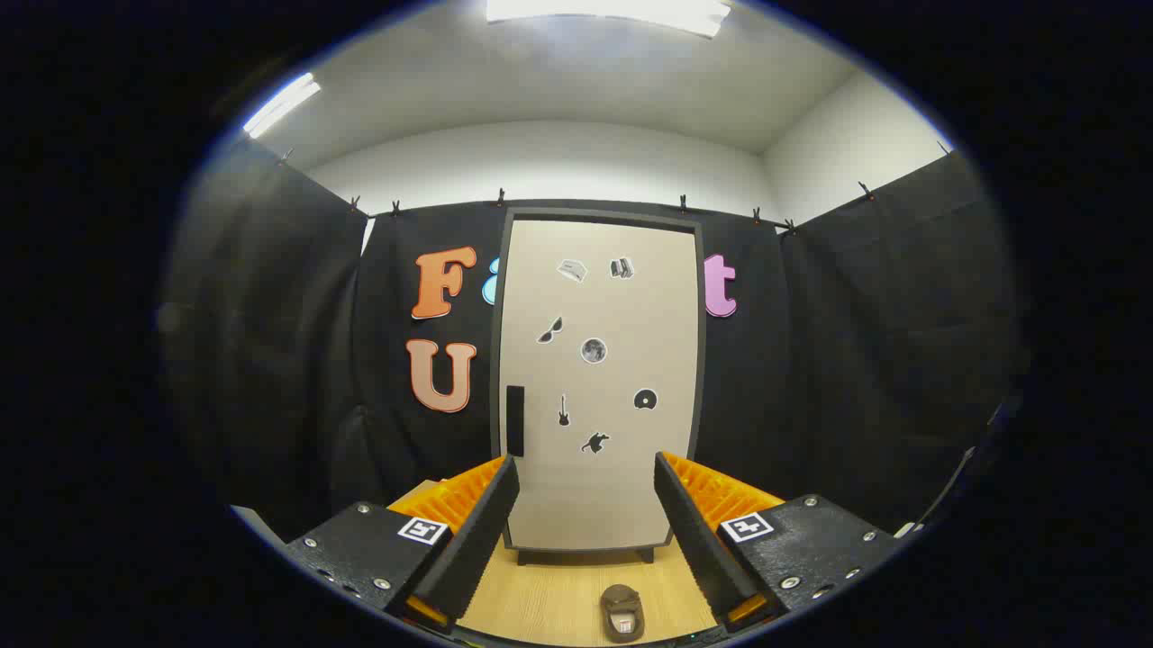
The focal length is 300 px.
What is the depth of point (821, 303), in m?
0.849
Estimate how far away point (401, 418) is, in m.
0.983
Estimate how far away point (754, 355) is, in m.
1.056
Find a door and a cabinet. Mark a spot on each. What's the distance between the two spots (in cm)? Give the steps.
Door: pixel (602, 486), depth: about 50.2 cm
Cabinet: pixel (599, 387), depth: about 50.3 cm
Gap across the image: about 23.2 cm
Depth gap = 50.3 - 50.2 = 0.1 cm
Total distance = sqrt(gap across the image^2 + depth gap^2) = sqrt(23.2^2 + 0.1^2) = 23.2 cm
